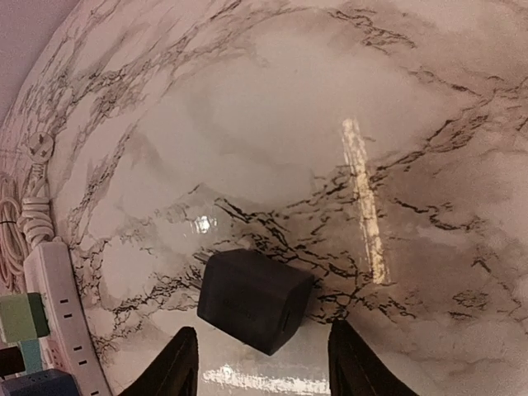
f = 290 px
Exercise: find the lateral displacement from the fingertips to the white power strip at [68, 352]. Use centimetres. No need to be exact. left: 16 centimetres
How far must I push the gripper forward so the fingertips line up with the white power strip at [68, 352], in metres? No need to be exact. about 0.04 metres
